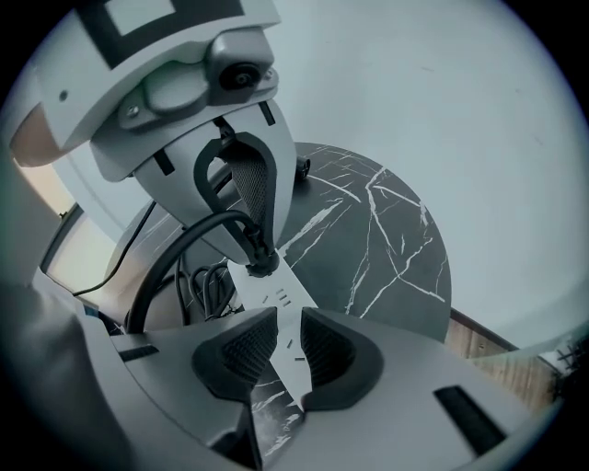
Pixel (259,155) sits ten centimetres from the camera.
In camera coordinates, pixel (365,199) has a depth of twenty-three centimetres.
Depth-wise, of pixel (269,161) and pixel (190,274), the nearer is pixel (269,161).
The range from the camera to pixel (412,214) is twenty centimetres.
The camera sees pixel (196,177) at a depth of eight centimetres.
